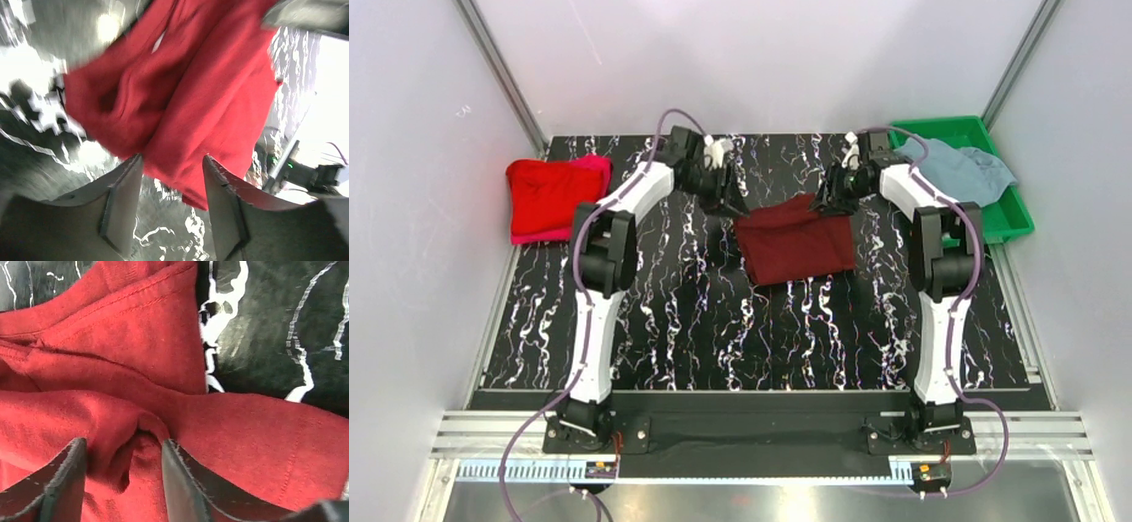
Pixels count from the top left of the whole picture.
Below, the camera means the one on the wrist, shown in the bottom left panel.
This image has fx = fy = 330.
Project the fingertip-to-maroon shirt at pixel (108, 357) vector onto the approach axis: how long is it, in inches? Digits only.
2.0
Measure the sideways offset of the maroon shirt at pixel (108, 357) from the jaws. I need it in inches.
left: 0.3
